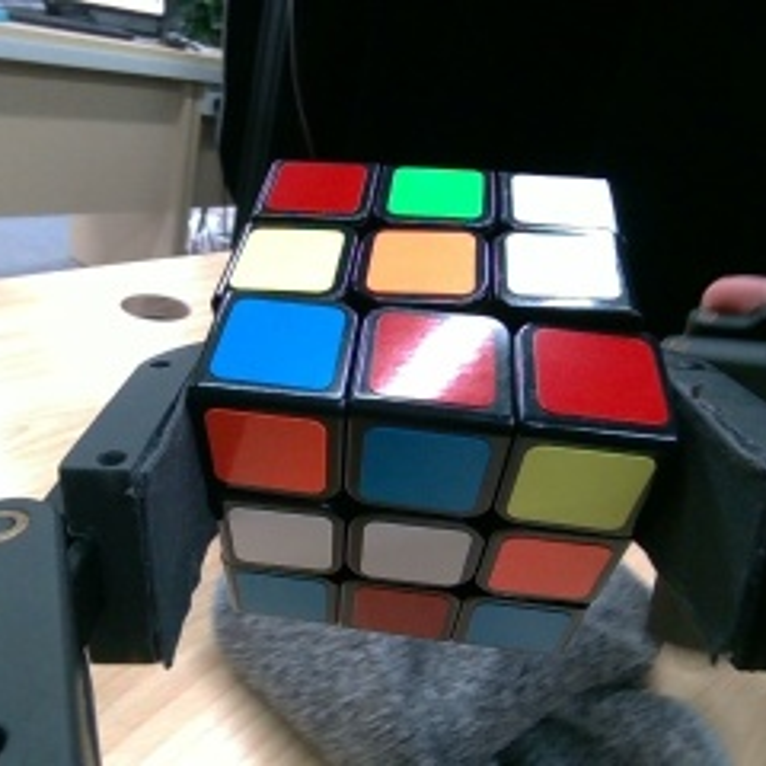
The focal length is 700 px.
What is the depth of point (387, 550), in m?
0.101
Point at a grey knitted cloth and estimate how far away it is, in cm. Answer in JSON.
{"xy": [387, 697], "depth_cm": 21.2}
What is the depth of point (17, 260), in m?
1.683
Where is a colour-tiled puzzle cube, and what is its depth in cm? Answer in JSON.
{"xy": [429, 390], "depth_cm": 8.6}
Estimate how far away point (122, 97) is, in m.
1.695
